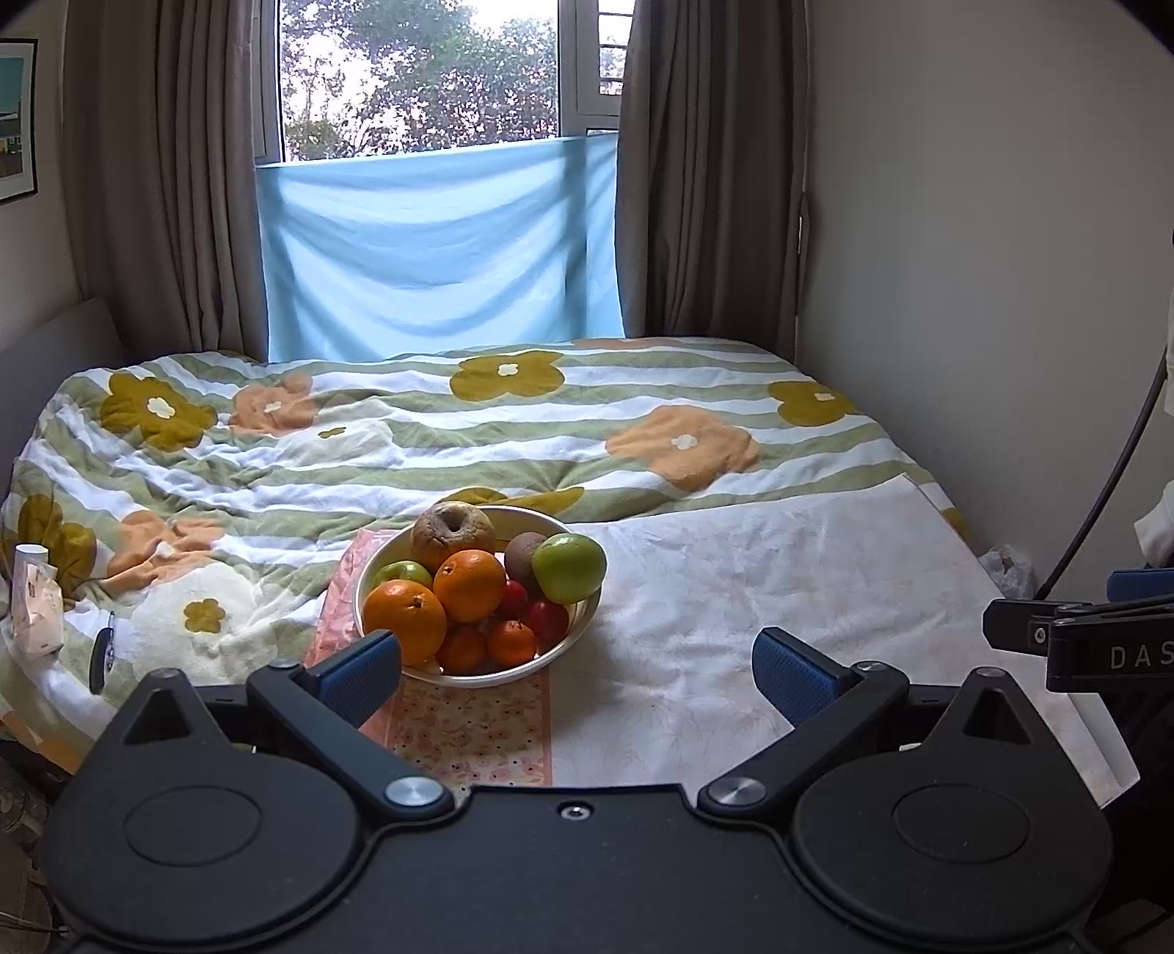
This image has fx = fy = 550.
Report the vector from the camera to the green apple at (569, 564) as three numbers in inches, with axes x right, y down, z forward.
(-0.2, 1.6, 15.8)
